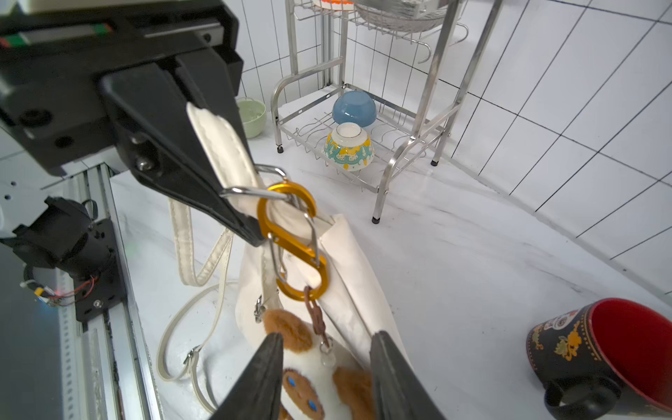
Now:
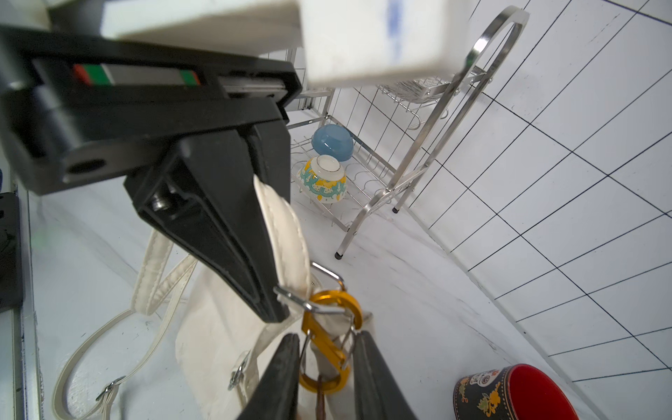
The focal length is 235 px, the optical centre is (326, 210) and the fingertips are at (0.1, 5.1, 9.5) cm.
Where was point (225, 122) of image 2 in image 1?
[141, 57]
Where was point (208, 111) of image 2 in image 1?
[122, 50]
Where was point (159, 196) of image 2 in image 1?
[139, 156]
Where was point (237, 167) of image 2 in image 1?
[166, 96]
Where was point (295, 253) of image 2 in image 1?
[231, 157]
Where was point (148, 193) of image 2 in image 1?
[129, 154]
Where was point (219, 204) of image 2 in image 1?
[161, 136]
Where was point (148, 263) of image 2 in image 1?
[178, 235]
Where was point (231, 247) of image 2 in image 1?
[200, 181]
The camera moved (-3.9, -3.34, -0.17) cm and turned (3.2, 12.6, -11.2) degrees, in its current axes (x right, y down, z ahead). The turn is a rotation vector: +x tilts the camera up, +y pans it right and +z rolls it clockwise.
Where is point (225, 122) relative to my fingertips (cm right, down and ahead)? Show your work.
Same point in image 1: (141, 57)
Lens distortion: small
With the camera's turn undone = (141, 57) rotated by (-3.2, -12.6, 11.2) degrees = (92, 2)
Shift in x = 92 - 225 = -133 px
Pixels from centre = 92 - 326 = -234 px
Depth = (focal length * move right - pixels from centre * move ahead) / shift = (235 * (-3.9) - (-234) * (-0.17)) / (-133) = (-916.5 - 39.78) / (-133) = -956.28 / (-133) = 7.2 cm
Right of the camera ≈ -3.1 cm
Down from the camera ≈ -2.5 cm
From the fingertips = (right, down, depth) - fingertips = (-3.1, -2.5, 7.2) - (0.1, 5.1, 9.5) = (-3.2, -7.6, -2.3) cm
Between the fingers? no
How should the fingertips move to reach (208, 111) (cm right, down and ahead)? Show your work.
Same point in image 1: (122, 50)
Lens distortion: small
With the camera's turn undone = (122, 50) rotated by (-3.2, -12.6, 11.2) degrees = (68, -15)
Shift in x = 68 - 208 = -140 px
Pixels from centre = 68 - 326 = -258 px
Depth = (focal length * move right - pixels from centre * move ahead) / shift = (235 * (-3.9) - (-258) * (-0.17)) / (-140) = (-916.5 - 43.86) / (-140) = -960.36 / (-140) = 6.9 cm
Right of the camera ≈ -3.4 cm
Down from the camera ≈ -2.7 cm
From the fingertips = (right, down, depth) - fingertips = (-3.4, -2.7, 6.9) - (0.1, 5.1, 9.5) = (-3.5, -7.8, -2.6) cm
Between the fingers? no
